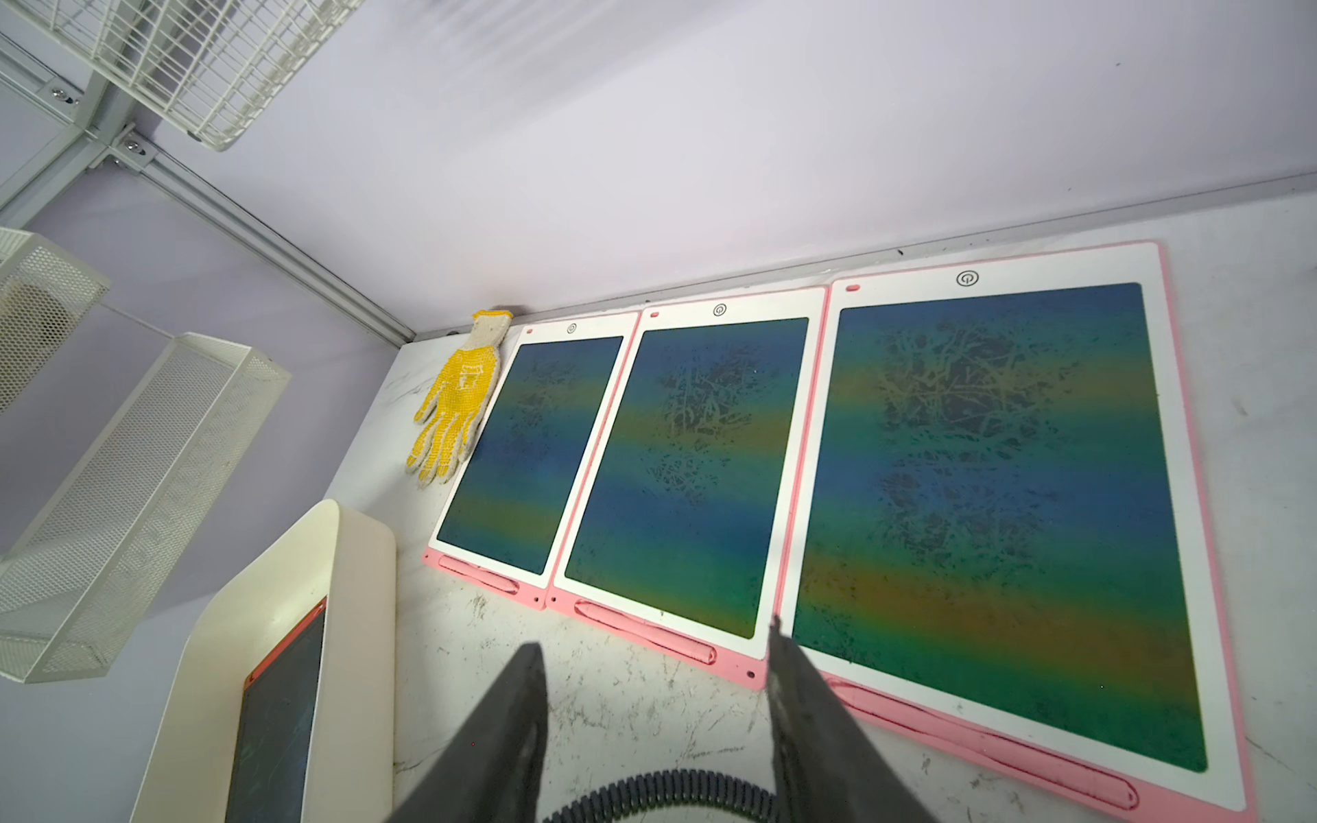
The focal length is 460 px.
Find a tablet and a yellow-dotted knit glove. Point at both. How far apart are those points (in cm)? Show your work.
Tablet: at (501, 524), depth ≈ 45.8 cm
Yellow-dotted knit glove: at (464, 384), depth ≈ 60.6 cm
Gap across the image ≈ 16.6 cm
Depth gap = 60.6 - 45.8 = 14.8 cm
Distance = √(gap across the image² + depth gap²) = √(16.6² + 14.8²) = 22.2 cm
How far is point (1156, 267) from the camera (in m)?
0.280
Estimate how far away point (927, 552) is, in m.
0.269
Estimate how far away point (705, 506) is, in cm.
35.5
